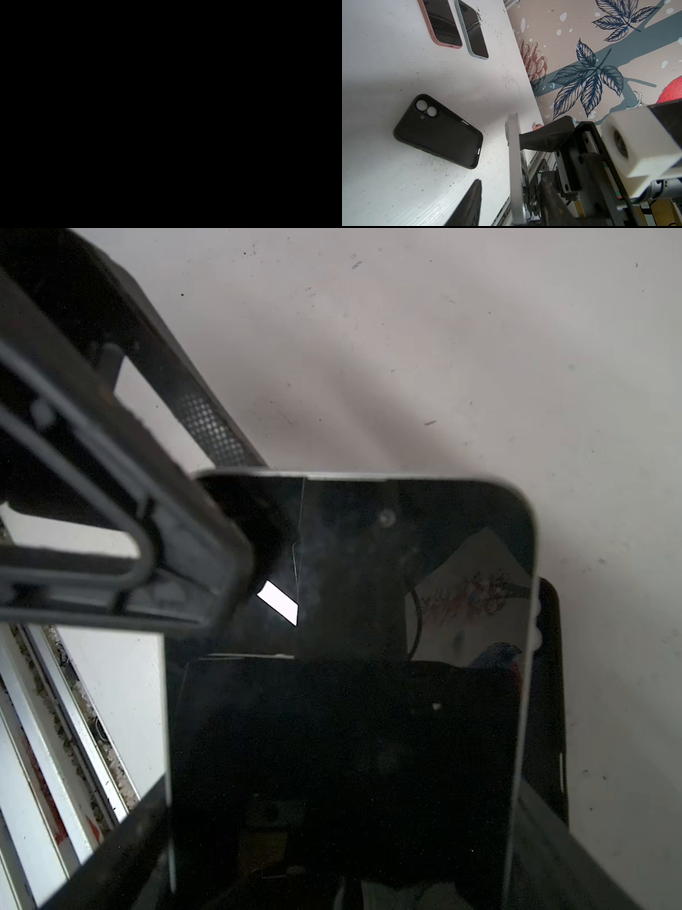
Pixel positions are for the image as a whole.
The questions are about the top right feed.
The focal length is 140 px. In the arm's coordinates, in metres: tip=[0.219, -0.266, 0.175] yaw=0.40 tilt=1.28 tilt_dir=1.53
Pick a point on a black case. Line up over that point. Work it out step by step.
Black case: at (439, 131)
Spot straight below the gripper: (401, 194)
Offset right in the image ≈ 0.021 m
Offset up in the image ≈ 0.087 m
Image right, in the arm's axes = (cos(yaw), sin(yaw)) = (cos(0.40), sin(0.40)) = (0.921, 0.389)
Image up, in the arm's axes = (-sin(yaw), cos(yaw)) = (-0.389, 0.921)
Move = offset right × image right + offset up × image up = 0.021 × (0.921, 0.389) + 0.087 × (-0.389, 0.921) = (-0.015, 0.088) m
Goal = tip + move = (0.219, -0.266) + (-0.015, 0.088) = (0.204, -0.178) m
Distance to move = √((-0.015)² + 0.088²) = 0.089 m
Lined up before moving (within 0.02 m)? 0.089 ≥ 0.02, so no
